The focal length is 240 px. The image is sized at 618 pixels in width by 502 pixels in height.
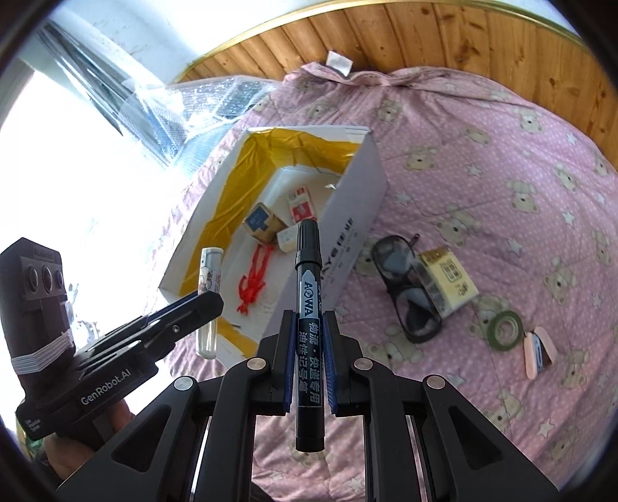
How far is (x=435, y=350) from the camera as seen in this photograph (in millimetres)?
235

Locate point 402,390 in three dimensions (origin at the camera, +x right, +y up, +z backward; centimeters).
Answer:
(3.3, -4.6, -6.7)

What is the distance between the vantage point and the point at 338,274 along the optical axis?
0.29 metres

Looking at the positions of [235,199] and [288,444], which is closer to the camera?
[288,444]

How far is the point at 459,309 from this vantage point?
0.24 metres

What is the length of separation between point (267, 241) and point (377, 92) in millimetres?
382

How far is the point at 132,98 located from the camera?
2.131 feet

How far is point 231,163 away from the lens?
360 millimetres

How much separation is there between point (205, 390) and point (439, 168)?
0.39 metres

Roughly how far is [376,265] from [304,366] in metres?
0.21

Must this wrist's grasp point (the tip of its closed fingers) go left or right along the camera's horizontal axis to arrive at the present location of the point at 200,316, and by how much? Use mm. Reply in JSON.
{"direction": "left", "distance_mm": 70}

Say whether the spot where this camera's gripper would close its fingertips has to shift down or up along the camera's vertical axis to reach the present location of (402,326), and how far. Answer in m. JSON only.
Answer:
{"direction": "down", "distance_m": 0.046}

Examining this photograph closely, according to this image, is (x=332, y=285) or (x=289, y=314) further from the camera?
(x=332, y=285)

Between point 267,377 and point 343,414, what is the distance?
0.03 meters

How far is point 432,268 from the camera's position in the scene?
23.4cm

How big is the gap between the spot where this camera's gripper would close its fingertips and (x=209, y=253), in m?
0.09

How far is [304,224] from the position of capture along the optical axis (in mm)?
152

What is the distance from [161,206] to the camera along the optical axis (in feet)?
2.33

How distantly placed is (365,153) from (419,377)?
0.27 metres

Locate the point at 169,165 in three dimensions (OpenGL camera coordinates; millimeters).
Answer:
(-582, 383, -838)

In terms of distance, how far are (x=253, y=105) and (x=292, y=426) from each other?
2.456 feet

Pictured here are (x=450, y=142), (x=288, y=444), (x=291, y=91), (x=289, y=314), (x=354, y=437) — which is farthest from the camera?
(x=291, y=91)

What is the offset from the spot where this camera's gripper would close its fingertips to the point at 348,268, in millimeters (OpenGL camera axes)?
(53, 20, -175)

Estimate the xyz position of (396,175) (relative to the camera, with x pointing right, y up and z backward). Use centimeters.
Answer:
(14.1, 12.6, -34.0)

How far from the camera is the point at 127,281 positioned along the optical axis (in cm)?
66.2

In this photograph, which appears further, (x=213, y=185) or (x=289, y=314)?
(x=213, y=185)

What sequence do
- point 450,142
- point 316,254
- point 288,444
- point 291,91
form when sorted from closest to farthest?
point 316,254 → point 288,444 → point 450,142 → point 291,91
